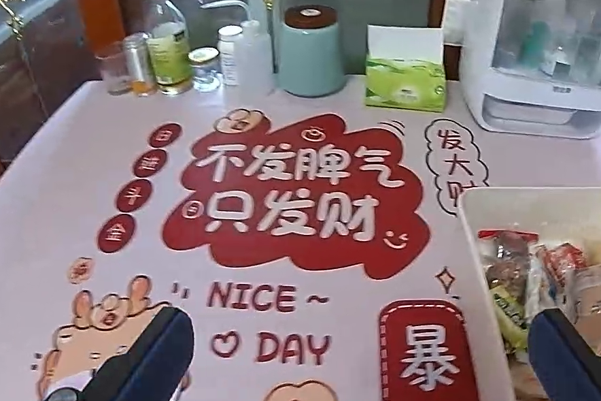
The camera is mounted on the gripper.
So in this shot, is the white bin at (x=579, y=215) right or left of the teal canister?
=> Right
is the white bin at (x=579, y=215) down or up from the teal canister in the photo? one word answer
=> Down
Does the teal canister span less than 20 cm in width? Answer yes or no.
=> Yes
